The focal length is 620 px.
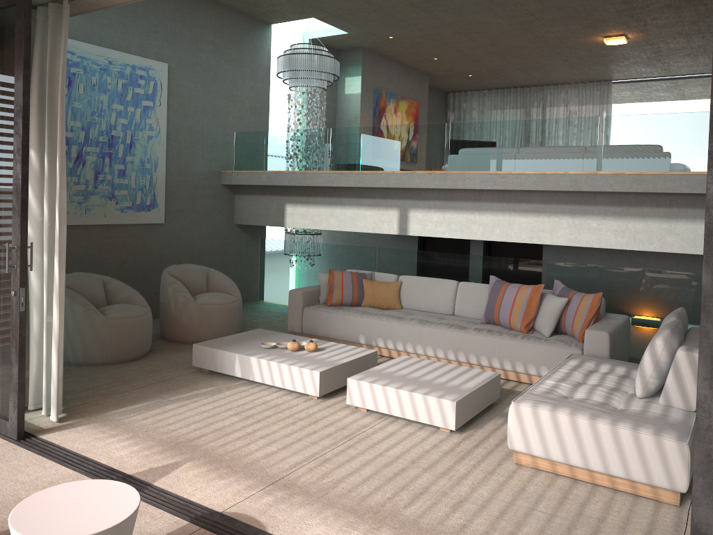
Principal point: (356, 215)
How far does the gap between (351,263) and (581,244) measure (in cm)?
326

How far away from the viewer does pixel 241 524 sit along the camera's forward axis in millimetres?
3030

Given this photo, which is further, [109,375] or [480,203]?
[480,203]

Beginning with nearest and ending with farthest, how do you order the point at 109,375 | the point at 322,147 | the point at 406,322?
the point at 109,375, the point at 406,322, the point at 322,147

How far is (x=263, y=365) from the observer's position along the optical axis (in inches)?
204

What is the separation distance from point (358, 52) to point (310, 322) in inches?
228

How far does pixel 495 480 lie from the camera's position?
361 centimetres

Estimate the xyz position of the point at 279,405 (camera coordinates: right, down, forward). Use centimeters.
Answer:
(-60, 148, 478)

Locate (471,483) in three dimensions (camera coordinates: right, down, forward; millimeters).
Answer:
(668, 1548, 3565)

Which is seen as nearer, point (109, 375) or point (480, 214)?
point (109, 375)

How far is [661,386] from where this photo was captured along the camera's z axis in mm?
4022

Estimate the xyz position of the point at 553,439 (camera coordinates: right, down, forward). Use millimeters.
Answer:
(1169, 1331, 3656)

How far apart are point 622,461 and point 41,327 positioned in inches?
156

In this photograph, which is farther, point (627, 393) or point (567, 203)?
point (567, 203)

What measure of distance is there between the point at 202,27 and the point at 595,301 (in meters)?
6.13

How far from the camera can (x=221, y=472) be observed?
360 cm

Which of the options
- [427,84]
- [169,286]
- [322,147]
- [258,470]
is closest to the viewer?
[258,470]

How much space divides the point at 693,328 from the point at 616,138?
227 cm

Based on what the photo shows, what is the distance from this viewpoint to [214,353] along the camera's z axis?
549 centimetres

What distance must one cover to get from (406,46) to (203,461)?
844 centimetres

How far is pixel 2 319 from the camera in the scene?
13.4ft

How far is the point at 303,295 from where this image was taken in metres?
6.90

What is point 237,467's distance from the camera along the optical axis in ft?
12.1
